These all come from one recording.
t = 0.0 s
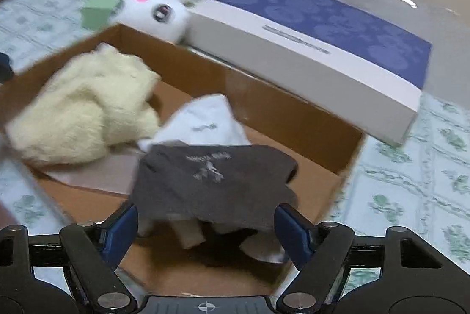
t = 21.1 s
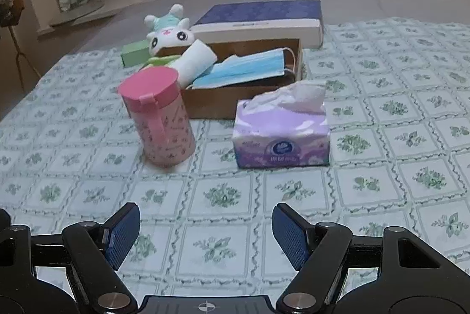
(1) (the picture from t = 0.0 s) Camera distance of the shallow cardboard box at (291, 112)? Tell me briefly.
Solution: 30.0 cm.
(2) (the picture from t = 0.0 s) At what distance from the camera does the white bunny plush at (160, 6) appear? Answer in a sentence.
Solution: Its depth is about 40.7 cm.
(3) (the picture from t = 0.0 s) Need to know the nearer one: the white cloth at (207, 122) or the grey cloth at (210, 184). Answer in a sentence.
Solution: That would be the grey cloth.
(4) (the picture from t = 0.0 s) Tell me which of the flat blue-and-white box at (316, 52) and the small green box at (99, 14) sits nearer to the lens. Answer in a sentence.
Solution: The flat blue-and-white box is nearer.
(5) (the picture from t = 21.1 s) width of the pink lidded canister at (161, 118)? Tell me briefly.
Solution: roughly 8.3 cm
